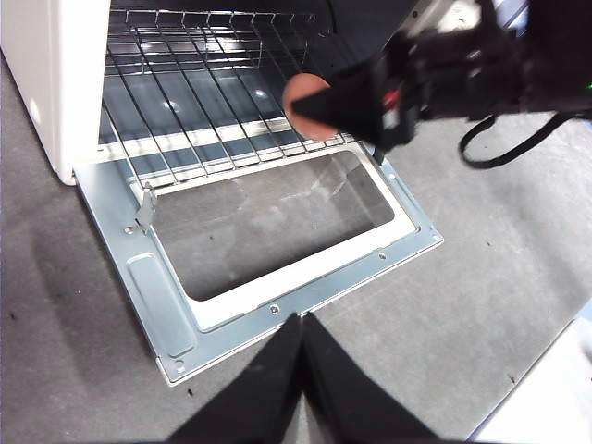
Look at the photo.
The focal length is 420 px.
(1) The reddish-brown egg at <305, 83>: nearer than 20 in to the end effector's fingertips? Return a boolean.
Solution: true
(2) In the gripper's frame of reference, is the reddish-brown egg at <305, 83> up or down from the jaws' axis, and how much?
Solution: 2.3 in up
